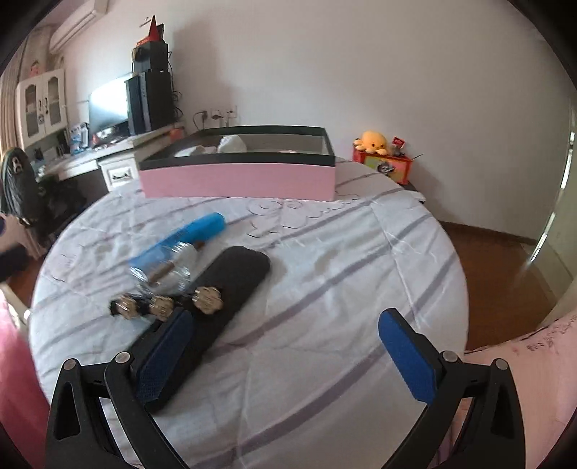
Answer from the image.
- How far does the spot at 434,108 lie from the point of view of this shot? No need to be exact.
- It's roughly 97 centimeters from the lens.
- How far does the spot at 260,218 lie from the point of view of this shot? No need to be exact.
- It's roughly 23 centimeters from the lens.
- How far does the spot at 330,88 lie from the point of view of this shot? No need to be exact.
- It's roughly 104 centimeters from the lens.
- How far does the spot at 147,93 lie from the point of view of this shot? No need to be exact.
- It's roughly 81 centimeters from the lens.
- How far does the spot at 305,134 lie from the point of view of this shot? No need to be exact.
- It's roughly 43 centimeters from the lens.
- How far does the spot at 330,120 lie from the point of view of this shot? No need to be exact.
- It's roughly 116 centimeters from the lens.
